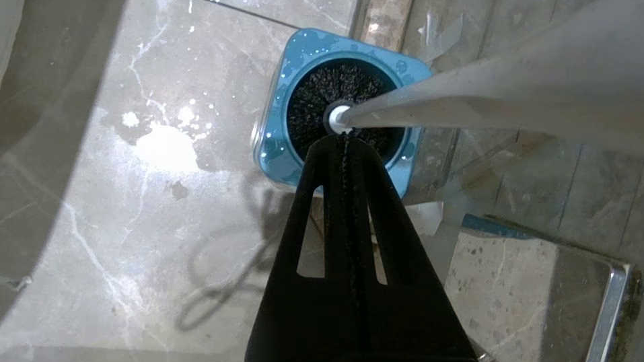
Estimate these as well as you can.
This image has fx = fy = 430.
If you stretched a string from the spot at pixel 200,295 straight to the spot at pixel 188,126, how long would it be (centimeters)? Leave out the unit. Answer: 18.0
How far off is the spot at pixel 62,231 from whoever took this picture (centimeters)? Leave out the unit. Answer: 41.7
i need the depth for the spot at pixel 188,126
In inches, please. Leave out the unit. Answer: 17.0
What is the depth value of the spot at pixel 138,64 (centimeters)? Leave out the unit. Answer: 41.6
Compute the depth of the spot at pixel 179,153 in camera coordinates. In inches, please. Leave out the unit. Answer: 17.1
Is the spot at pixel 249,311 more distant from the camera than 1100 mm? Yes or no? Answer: No.
